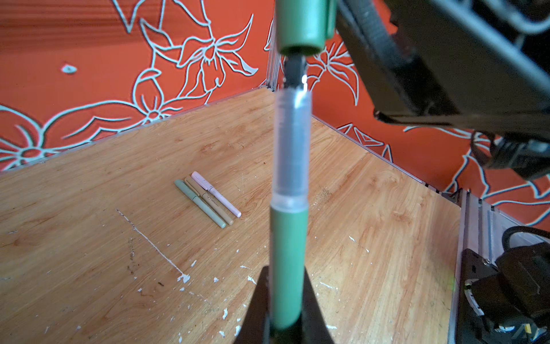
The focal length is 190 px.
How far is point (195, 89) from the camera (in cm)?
58.1
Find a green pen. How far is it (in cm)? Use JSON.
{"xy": [180, 184], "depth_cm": 38.3}
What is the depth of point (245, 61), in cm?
67.3
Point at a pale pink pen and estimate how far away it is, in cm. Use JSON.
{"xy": [195, 176], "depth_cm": 39.9}
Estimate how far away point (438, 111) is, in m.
0.073
